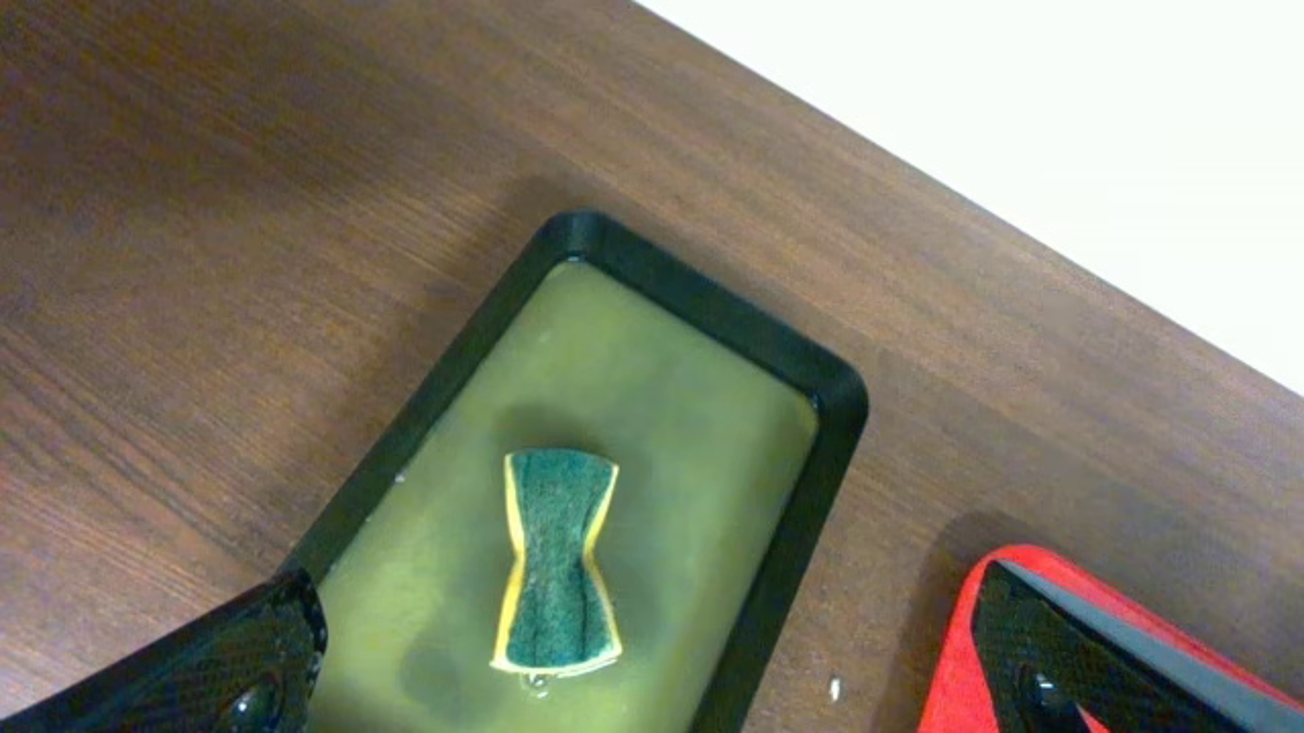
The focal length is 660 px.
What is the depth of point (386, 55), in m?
0.400
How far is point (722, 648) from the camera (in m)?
0.314
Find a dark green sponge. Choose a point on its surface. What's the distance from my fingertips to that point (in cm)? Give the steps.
Where the fingertips would meet: at (646, 602), depth ≈ 9.5 cm
Dark green sponge: at (559, 640), depth ≈ 27.3 cm
Forward = object depth - fingertip depth = 27.3 - 9.5 = 17.8 cm
Right of the fingertips ≈ -3.8 cm
Down from the fingertips ≈ 7.9 cm
Distance = sqrt(forward^2 + right^2 + down^2) = sqrt(17.8^2 + (-3.8)^2 + 7.9^2) = 19.8 cm
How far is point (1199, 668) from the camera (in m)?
0.065
